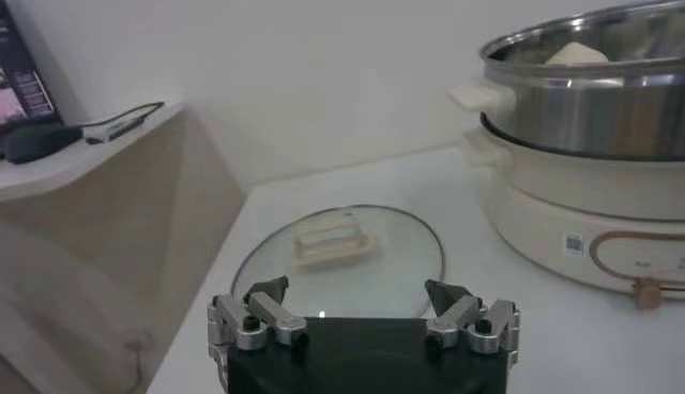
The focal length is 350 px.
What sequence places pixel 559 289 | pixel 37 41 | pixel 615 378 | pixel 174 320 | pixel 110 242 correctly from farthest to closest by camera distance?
pixel 174 320, pixel 110 242, pixel 37 41, pixel 559 289, pixel 615 378

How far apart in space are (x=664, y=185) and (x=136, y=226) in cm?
92.4

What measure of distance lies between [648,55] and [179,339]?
0.659 meters

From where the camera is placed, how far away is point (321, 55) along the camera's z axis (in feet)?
2.082

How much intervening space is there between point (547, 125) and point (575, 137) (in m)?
0.024

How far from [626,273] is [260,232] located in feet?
1.575

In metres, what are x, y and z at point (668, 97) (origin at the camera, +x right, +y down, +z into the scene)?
(0.220, -0.068, 0.237)

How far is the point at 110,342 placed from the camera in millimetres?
1021

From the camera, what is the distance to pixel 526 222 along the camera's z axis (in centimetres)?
37.5

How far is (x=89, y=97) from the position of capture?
684 mm

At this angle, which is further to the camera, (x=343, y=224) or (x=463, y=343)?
(x=343, y=224)

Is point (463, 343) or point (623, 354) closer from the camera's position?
point (463, 343)

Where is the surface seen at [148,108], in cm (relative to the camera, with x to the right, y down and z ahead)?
(-34.5, -15.8, 61.6)

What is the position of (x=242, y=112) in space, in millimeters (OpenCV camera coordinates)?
(-200, -168, 690)

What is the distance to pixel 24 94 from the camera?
2.112 ft

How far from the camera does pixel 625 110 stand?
25.4cm

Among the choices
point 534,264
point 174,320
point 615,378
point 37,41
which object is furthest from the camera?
point 174,320

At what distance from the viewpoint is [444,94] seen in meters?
0.661

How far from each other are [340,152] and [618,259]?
50.5 cm

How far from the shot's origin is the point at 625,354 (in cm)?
29.2

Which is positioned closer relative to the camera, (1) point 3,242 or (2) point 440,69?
(2) point 440,69

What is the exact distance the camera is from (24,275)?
90.3 centimetres

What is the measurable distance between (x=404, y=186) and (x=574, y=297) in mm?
313
